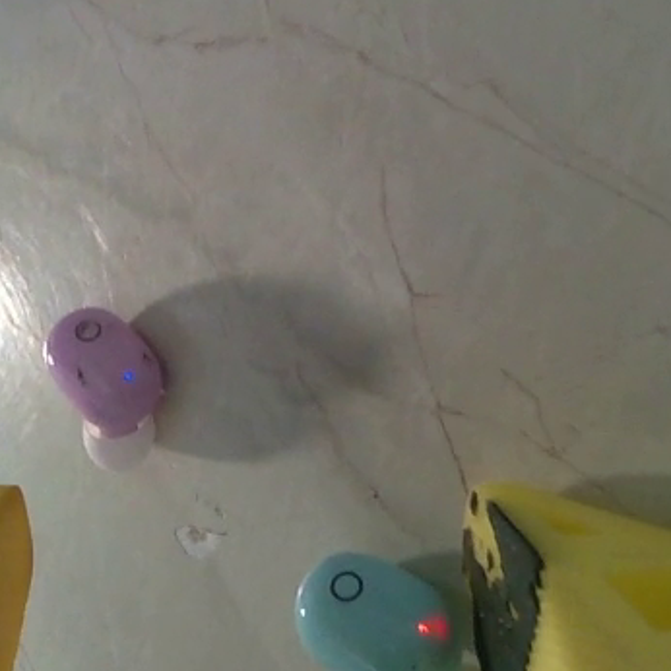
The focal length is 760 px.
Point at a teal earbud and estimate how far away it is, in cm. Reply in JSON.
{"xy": [379, 623], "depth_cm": 9.1}
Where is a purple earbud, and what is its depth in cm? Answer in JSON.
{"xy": [101, 363], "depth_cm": 11.9}
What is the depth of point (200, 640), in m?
0.129
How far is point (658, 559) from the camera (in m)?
0.070
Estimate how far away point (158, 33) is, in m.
0.119
